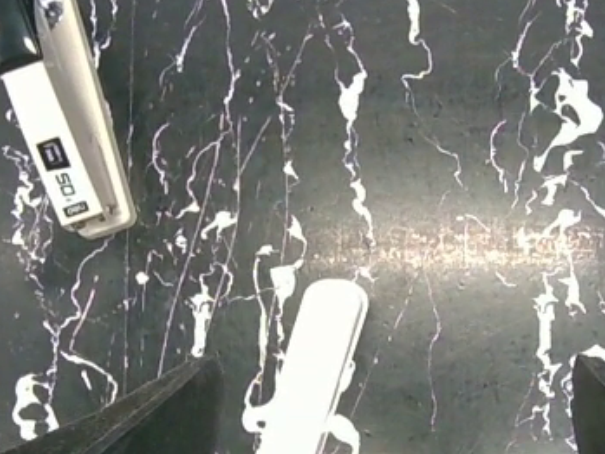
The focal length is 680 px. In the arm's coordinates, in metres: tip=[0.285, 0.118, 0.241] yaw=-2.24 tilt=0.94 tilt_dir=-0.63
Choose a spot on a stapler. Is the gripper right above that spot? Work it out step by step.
Stapler: pixel (28, 16)
Spot straight below the gripper: (418, 351)
Offset right in the image ≈ -0.196 m
Offset up in the image ≈ 0.167 m
Image right, in the arm's axes = (cos(yaw), sin(yaw)) = (cos(-2.24), sin(-2.24)) = (-0.620, -0.784)
Image up, in the arm's axes = (-sin(yaw), cos(yaw)) = (0.784, -0.620)
Move = offset right × image right + offset up × image up = -0.196 × (-0.620, -0.784) + 0.167 × (0.784, -0.620) = (0.252, 0.050) m
New position = tip + move = (0.285, 0.118) + (0.252, 0.050) = (0.537, 0.168) m
Length of the move = √(0.252² + 0.050²) = 0.257 m
Lined up (within 0.02 m)? 0.257 ≥ 0.02, so no
